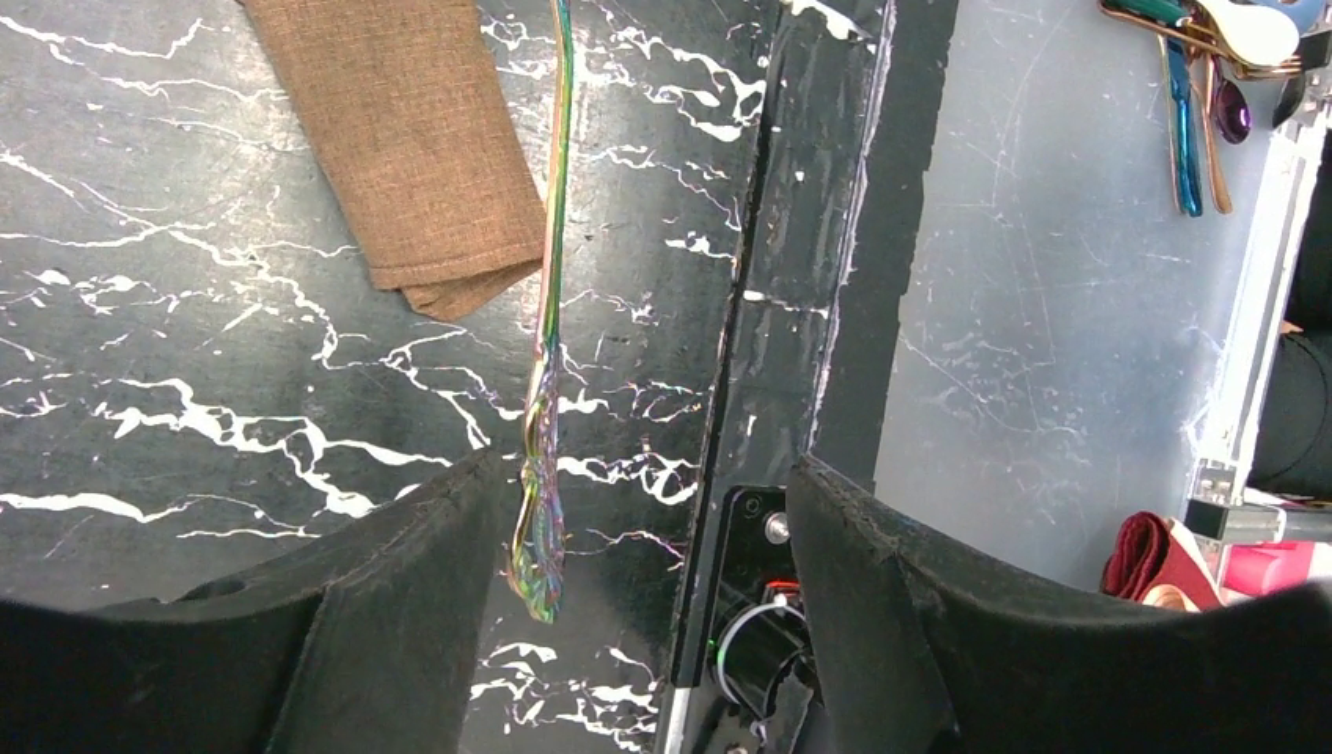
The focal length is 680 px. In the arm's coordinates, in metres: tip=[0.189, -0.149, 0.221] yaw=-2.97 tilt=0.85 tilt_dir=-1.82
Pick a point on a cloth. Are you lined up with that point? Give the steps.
Cloth: at (380, 63)
Going straight down, the gripper lands at: (470, 372)
Gap right in the picture ≈ -0.038 m
Gap up in the picture ≈ 0.130 m
Picture right, in the arm's axes = (cos(yaw), sin(yaw)) = (cos(-2.97), sin(-2.97)) = (-0.985, -0.171)
Picture up, in the arm's axes = (-sin(yaw), cos(yaw)) = (0.171, -0.985)
Move = gap right × picture right + gap up × picture up = -0.038 × (-0.985, -0.171) + 0.130 × (0.171, -0.985) = (0.060, -0.122) m
Goal = tip + move = (0.189, -0.149) + (0.060, -0.122) = (0.249, -0.271) m
Length of the move = √(0.060² + (-0.122)²) = 0.136 m
Lined up (within 0.02 m)? 0.136 ≥ 0.02, so no
